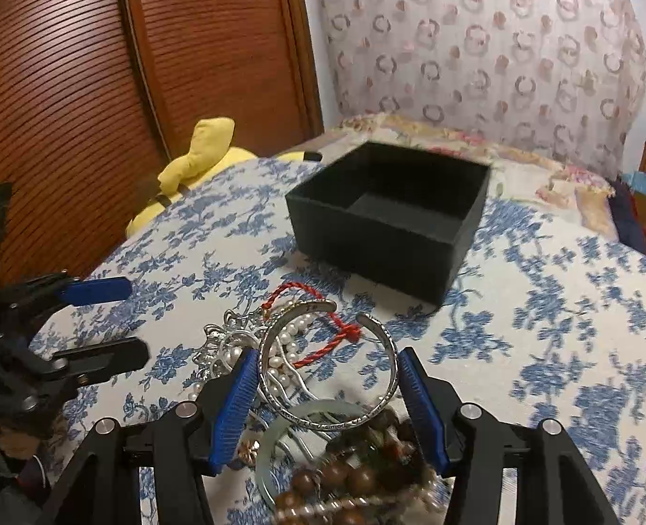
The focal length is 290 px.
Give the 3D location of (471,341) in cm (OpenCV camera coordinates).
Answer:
(9.4, 4.9, 16.3)

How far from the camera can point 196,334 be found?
0.200m

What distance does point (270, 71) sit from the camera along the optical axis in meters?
1.019

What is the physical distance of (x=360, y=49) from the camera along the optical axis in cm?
171.1

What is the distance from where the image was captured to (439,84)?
5.268ft

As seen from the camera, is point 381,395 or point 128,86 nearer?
point 381,395

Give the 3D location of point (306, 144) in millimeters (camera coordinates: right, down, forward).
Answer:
(-68, -494, 1149)

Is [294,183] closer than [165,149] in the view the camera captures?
Yes

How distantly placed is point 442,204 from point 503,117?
6.168 feet

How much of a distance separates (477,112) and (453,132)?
2.238ft

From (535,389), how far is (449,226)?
16.1cm

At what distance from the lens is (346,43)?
1.722 metres

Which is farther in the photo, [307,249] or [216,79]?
[216,79]

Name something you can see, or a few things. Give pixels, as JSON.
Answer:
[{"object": "pale green bangle", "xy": [269, 442]}, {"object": "silver cuff bangle", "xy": [330, 374]}]

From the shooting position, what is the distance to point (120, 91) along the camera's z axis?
1.932 feet

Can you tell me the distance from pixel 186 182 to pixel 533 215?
68.2cm

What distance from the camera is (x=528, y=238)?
0.221 metres

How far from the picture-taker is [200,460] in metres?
0.058
